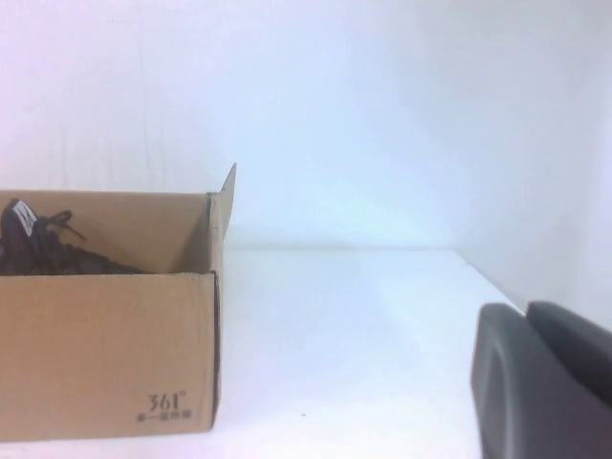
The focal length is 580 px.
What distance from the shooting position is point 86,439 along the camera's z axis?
39.7 cm
